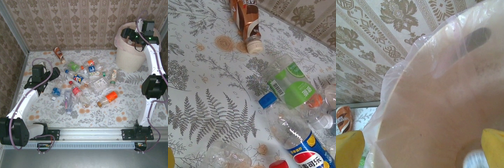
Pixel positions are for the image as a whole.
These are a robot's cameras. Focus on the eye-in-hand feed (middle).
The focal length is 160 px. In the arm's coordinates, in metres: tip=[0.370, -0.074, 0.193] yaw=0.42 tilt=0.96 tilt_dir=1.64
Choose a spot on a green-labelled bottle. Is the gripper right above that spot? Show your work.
Green-labelled bottle: pixel (293, 84)
Going straight down, the gripper lands at: (201, 163)
Offset right in the picture ≈ 0.140 m
Offset up in the picture ≈ 0.132 m
Picture right, in the arm's axes = (cos(yaw), sin(yaw)) = (cos(0.42), sin(0.42)) = (0.913, 0.408)
Picture up, in the arm's axes = (-sin(yaw), cos(yaw)) = (-0.408, 0.913)
Move = offset right * picture right + offset up * picture up = 0.140 * (0.913, 0.408) + 0.132 * (-0.408, 0.913) = (0.074, 0.178) m
Goal = tip + move = (0.370, -0.074) + (0.074, 0.178) = (0.444, 0.104) m
Length of the move = sqrt(0.074^2 + 0.178^2) = 0.193 m
Lined up (within 0.02 m)? 0.193 >= 0.02, so no
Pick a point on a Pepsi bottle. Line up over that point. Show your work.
Pepsi bottle: pixel (306, 151)
Going straight down, the gripper lands at: (201, 163)
Offset right in the picture ≈ 0.153 m
Offset up in the picture ≈ 0.016 m
Picture right, in the arm's axes = (cos(yaw), sin(yaw)) = (cos(0.42), sin(0.42)) = (0.913, 0.408)
Picture up, in the arm's axes = (-sin(yaw), cos(yaw)) = (-0.408, 0.913)
Move = offset right * picture right + offset up * picture up = 0.153 * (0.913, 0.408) + 0.016 * (-0.408, 0.913) = (0.133, 0.077) m
Goal = tip + move = (0.370, -0.074) + (0.133, 0.077) = (0.503, 0.003) m
Length of the move = sqrt(0.133^2 + 0.077^2) = 0.154 m
Lined up before the move (within 0.02 m)? 0.154 >= 0.02, so no
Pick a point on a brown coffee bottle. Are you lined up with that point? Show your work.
Brown coffee bottle: pixel (245, 15)
Going straight down, the gripper lands at: (201, 163)
Offset right in the picture ≈ 0.046 m
Offset up in the picture ≈ 0.274 m
Picture right, in the arm's axes = (cos(yaw), sin(yaw)) = (cos(0.42), sin(0.42)) = (0.913, 0.408)
Picture up, in the arm's axes = (-sin(yaw), cos(yaw)) = (-0.408, 0.913)
Move = offset right * picture right + offset up * picture up = 0.046 * (0.913, 0.408) + 0.274 * (-0.408, 0.913) = (-0.070, 0.269) m
Goal = tip + move = (0.370, -0.074) + (-0.070, 0.269) = (0.300, 0.195) m
Length of the move = sqrt((-0.070)^2 + 0.269^2) = 0.278 m
Lined up (within 0.02 m)? 0.278 >= 0.02, so no
